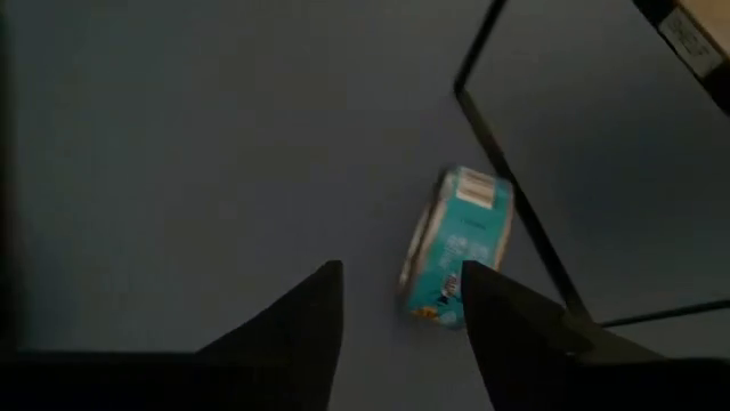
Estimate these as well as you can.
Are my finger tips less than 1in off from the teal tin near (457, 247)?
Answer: No
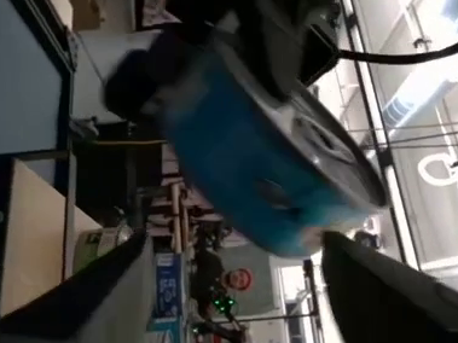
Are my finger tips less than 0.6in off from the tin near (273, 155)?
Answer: No
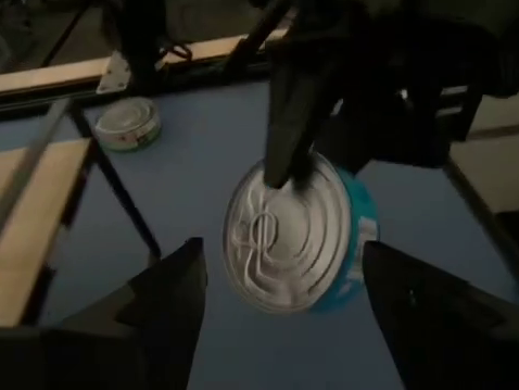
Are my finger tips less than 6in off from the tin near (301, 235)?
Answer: Yes
